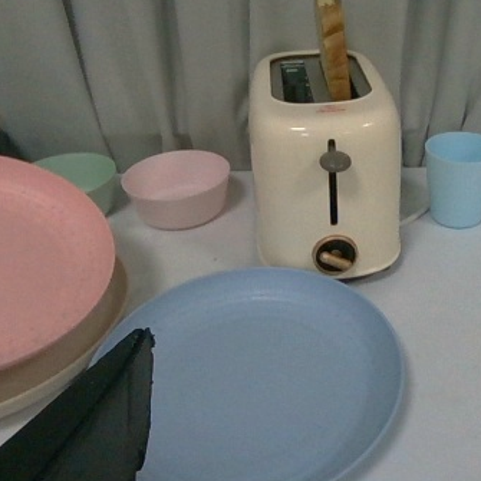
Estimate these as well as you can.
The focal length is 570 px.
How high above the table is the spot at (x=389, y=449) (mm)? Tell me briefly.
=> The spot at (x=389, y=449) is 0 mm above the table.
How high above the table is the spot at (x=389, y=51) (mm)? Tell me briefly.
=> Measured up from the table, the spot at (x=389, y=51) is at 161 mm.
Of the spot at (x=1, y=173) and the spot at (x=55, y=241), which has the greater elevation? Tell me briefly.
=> The one that's higher is the spot at (x=1, y=173).
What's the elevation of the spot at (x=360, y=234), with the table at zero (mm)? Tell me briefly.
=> Measured up from the table, the spot at (x=360, y=234) is at 58 mm.
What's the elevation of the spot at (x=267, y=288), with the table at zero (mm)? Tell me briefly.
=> Relative to the table, the height of the spot at (x=267, y=288) is 16 mm.
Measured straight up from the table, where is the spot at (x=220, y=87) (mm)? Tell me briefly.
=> Relative to the table, the height of the spot at (x=220, y=87) is 120 mm.
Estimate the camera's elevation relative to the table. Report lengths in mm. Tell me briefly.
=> The lens's height over the table is 332 mm.
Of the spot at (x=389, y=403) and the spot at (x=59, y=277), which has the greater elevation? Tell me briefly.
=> Of the spot at (x=389, y=403) and the spot at (x=59, y=277), the spot at (x=59, y=277) is higher.
